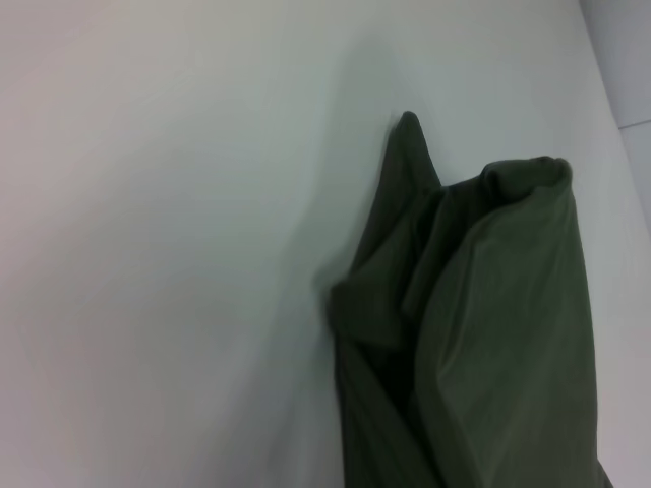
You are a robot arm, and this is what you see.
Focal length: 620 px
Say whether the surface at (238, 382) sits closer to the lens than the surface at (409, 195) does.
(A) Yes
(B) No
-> (A)
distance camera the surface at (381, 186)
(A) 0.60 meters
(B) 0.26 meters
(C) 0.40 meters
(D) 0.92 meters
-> (B)
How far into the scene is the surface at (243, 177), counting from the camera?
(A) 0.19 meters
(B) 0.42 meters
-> (A)
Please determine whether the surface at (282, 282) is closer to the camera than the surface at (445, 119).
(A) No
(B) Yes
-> (B)
